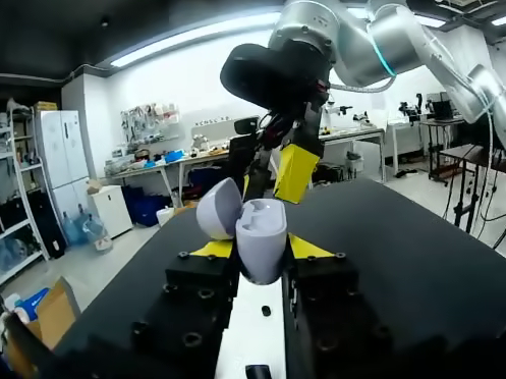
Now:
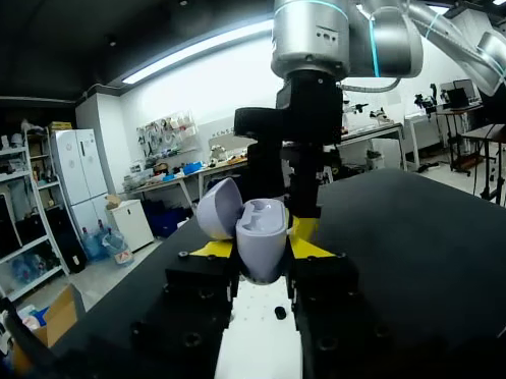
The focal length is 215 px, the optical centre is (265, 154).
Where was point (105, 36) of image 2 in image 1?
[98, 16]
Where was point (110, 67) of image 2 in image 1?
[100, 48]
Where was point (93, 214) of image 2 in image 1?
[73, 198]
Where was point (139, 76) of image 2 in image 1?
[129, 60]
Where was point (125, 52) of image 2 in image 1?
[116, 34]
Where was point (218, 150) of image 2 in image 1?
[200, 139]
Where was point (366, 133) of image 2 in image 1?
[348, 136]
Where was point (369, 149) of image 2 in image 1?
[349, 150]
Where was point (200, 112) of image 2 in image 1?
[185, 100]
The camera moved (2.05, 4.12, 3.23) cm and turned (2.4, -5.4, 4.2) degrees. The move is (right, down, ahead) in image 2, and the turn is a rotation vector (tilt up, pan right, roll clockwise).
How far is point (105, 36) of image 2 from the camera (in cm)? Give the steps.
In image 1: (98, 16)
Lens distortion: too large to triangulate
Depth ≈ 234.2 cm
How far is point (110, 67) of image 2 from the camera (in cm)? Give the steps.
In image 1: (100, 48)
Lens distortion: too large to triangulate
Depth ≈ 286.4 cm
